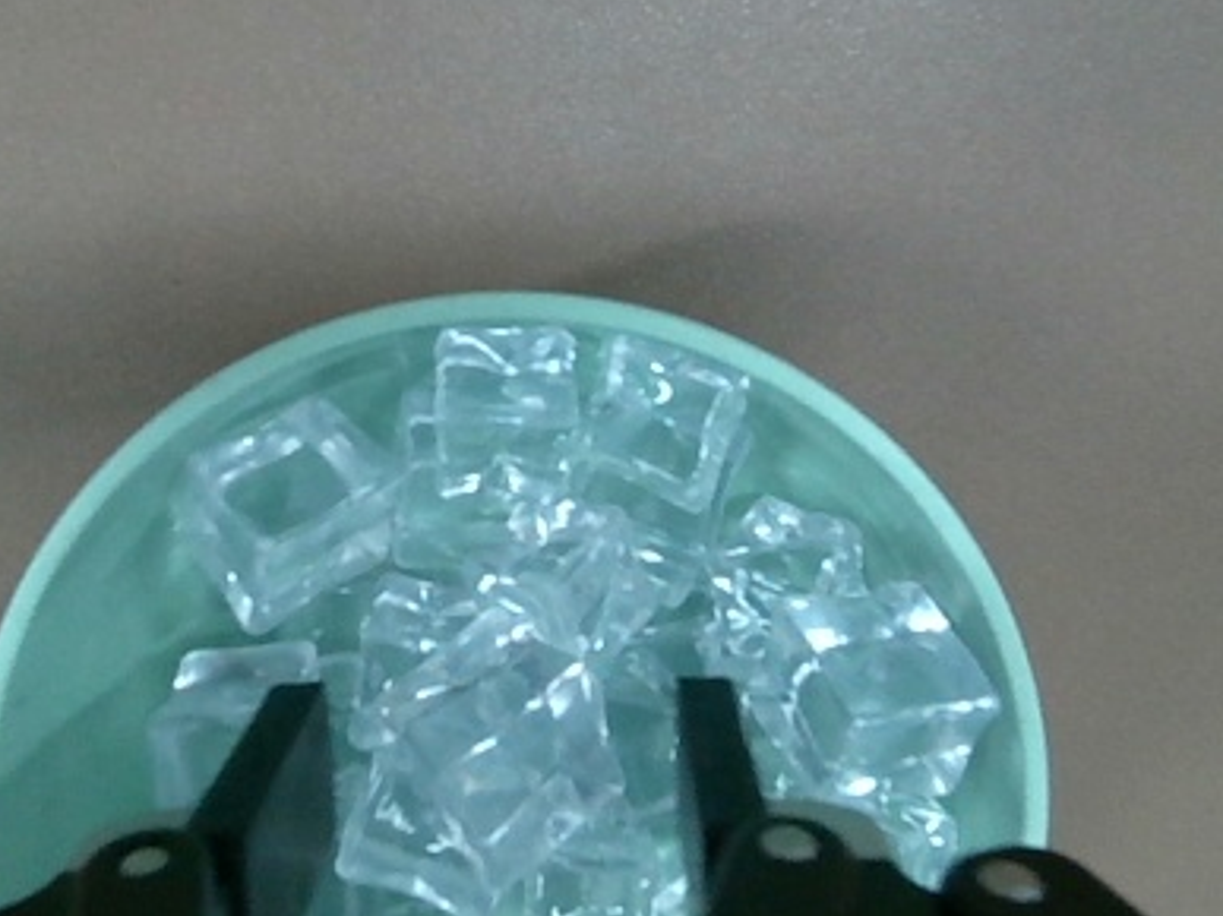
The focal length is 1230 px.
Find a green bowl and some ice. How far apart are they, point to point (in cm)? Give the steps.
Green bowl: at (105, 614), depth ≈ 16.0 cm
Ice: at (279, 510), depth ≈ 16.6 cm
Gap across the image ≈ 2.5 cm
Depth gap = 16.6 - 16.0 = 0.6 cm
Total distance = √(gap across the image² + depth gap²) = √(2.5² + 0.6²) = 2.6 cm
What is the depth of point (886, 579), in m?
0.170
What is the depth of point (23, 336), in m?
0.197
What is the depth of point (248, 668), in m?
0.173
